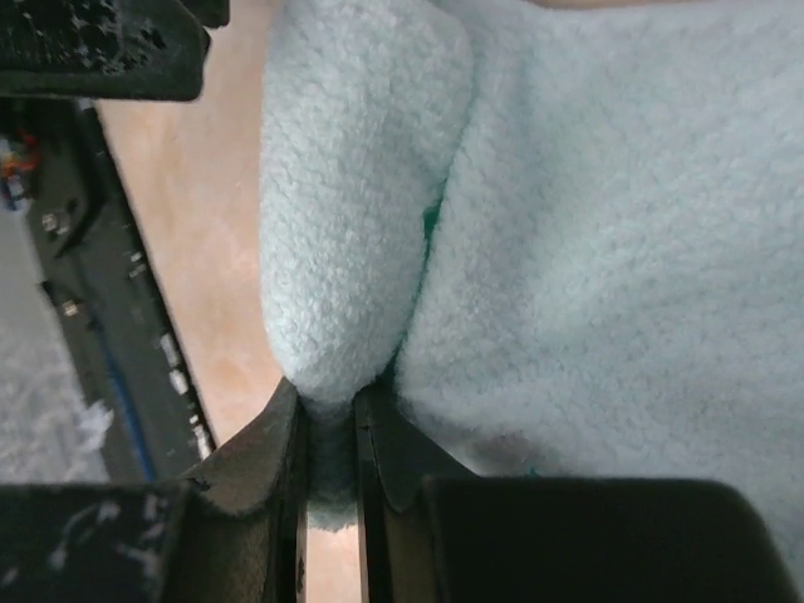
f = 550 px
Operator: Which way is the towel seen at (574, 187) from the gripper, left or right?
A: right B: left
Robot: A: right
Operator: How far away along the pointing direction is the towel from the gripper fingertips? Report lengths in centimeters.
Robot: 0.8 cm.
